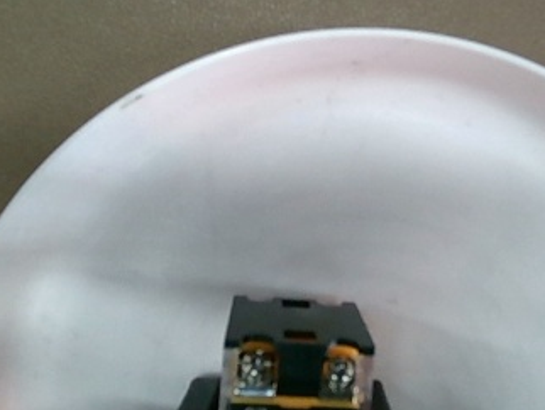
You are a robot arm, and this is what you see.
true distance the point at (205, 387) to the point at (93, 221): 2 inches
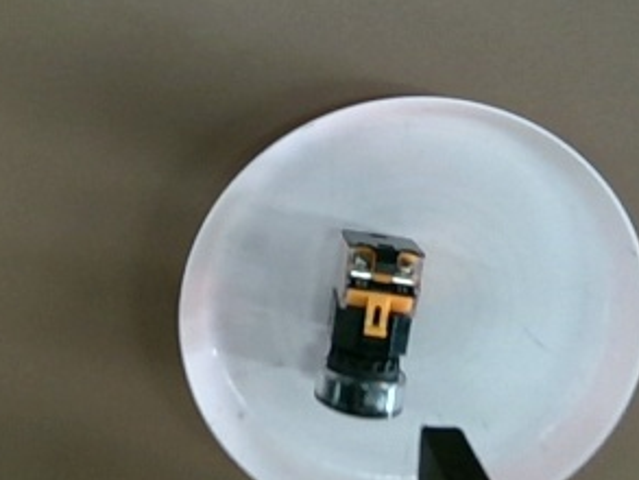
true distance the point at (256, 18) to the point at (570, 249): 6 inches
